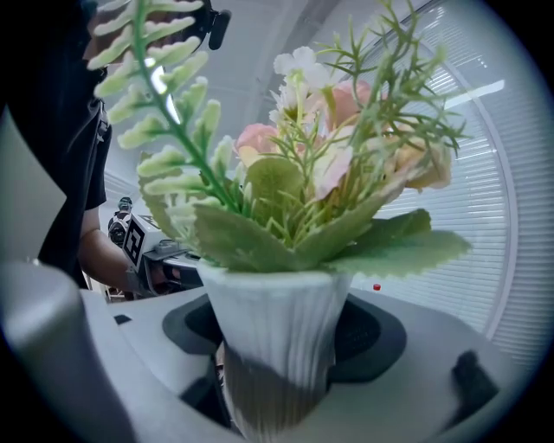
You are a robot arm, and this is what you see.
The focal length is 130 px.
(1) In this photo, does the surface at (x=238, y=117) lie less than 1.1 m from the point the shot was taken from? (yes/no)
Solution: No
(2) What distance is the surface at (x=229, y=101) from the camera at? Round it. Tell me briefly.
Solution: 1.8 m.
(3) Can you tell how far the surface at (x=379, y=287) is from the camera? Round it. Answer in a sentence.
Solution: It's roughly 0.5 m from the lens.
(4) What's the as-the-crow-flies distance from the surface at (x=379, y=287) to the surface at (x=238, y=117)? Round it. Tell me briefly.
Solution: Around 3.3 m, point to point.
